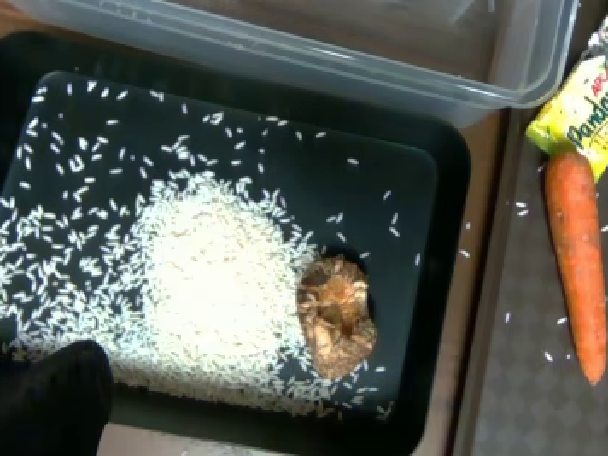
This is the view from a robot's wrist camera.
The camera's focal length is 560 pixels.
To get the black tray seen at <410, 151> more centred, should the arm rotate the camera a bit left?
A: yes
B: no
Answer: B
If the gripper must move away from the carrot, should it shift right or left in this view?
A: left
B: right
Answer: A
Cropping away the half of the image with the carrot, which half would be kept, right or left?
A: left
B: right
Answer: A
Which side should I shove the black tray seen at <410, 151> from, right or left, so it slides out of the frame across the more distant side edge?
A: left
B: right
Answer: B
